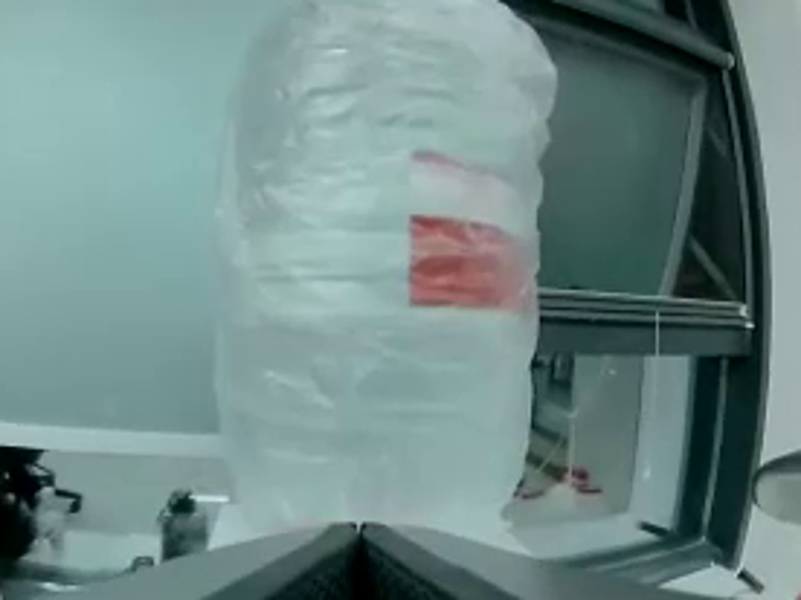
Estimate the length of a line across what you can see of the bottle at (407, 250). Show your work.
Actual size ≈ 23.3 cm
Edges: (221, 237), (537, 260)
Size in pixels = √((537 − 221)² + (260 − 237)²) = 317 px
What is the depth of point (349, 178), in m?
0.261
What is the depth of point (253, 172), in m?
0.294
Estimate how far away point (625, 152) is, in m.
1.093
